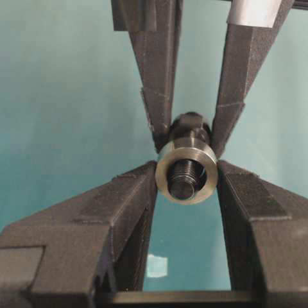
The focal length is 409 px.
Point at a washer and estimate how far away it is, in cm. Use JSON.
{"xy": [211, 174], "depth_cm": 16.1}
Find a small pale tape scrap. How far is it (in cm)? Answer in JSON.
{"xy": [155, 265], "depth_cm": 24.5}
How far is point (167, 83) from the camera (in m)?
0.18
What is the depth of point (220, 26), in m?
0.36
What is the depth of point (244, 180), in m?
0.12
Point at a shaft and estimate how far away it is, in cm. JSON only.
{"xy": [184, 179], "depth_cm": 15.6}
